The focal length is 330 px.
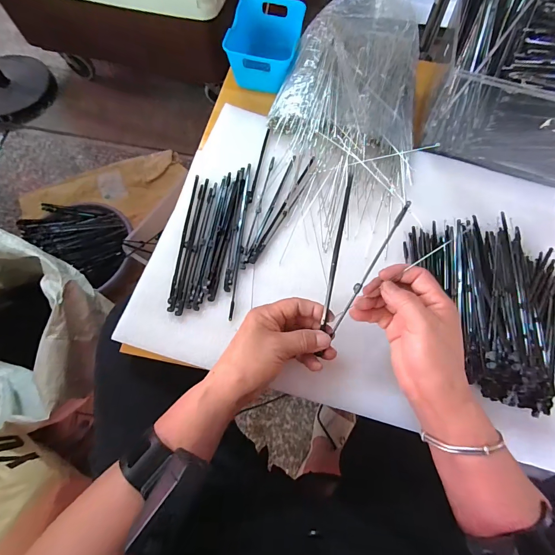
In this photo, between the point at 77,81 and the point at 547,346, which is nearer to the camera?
the point at 547,346

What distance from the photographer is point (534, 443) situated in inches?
13.74

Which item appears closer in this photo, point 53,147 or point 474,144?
point 474,144

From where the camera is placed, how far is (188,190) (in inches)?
17.36

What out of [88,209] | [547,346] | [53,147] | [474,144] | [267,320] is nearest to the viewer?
[267,320]

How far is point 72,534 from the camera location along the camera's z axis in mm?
263

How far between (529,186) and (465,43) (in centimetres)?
22.2

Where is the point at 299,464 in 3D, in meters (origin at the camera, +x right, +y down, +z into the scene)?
(0.053, 0.434, 0.774)

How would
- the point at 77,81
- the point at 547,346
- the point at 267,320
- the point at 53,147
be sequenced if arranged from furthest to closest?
the point at 77,81 > the point at 53,147 > the point at 547,346 > the point at 267,320

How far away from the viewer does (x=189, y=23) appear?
0.883 metres

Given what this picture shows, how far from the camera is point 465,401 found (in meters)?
0.266

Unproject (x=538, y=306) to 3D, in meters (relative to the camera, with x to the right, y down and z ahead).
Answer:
(0.305, 0.034, 0.377)

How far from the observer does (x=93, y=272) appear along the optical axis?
0.861m

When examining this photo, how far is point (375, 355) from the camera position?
0.375 metres

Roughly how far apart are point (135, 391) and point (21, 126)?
1.170 metres

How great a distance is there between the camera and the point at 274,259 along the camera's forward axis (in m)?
0.413

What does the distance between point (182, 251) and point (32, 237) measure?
2.137 feet

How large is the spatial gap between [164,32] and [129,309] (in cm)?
92.0

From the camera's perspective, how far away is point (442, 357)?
0.272 meters

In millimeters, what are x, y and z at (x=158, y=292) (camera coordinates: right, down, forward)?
(-138, 17, 384)

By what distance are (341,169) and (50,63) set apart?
1400 millimetres

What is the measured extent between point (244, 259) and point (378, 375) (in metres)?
0.207

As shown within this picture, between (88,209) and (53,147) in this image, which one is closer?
(88,209)
